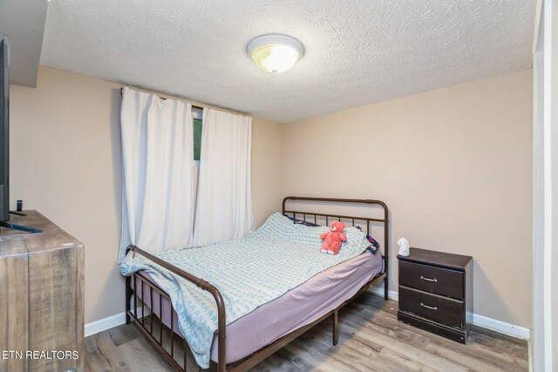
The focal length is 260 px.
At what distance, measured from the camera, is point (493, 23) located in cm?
154

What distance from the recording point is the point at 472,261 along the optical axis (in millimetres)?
2447

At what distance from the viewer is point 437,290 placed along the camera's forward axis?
7.47 ft

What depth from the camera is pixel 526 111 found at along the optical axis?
2180 mm

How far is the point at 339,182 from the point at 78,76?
9.77 ft

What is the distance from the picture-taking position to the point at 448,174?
8.46ft

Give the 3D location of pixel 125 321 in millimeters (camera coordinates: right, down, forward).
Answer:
(-1469, 1297, 2467)

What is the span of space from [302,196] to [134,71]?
2600 millimetres

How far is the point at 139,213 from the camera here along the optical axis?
8.39 feet

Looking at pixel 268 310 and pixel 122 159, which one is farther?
pixel 122 159

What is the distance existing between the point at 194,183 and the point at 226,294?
1.67m

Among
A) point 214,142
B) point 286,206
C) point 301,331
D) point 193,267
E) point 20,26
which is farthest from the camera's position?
point 286,206

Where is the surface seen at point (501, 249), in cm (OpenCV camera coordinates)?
(200, 57, 231)

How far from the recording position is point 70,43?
176 cm

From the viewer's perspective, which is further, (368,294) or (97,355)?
(368,294)

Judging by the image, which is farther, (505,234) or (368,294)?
(368,294)

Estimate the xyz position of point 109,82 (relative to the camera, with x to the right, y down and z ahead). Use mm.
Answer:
(-1606, -983, 2434)

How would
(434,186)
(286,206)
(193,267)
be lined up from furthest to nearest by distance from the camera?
(286,206) → (434,186) → (193,267)

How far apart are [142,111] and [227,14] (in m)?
1.55

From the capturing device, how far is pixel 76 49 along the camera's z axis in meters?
1.84

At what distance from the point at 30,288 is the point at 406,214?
3.01m

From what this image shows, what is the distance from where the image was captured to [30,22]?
125 cm

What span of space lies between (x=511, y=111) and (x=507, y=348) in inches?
77.9
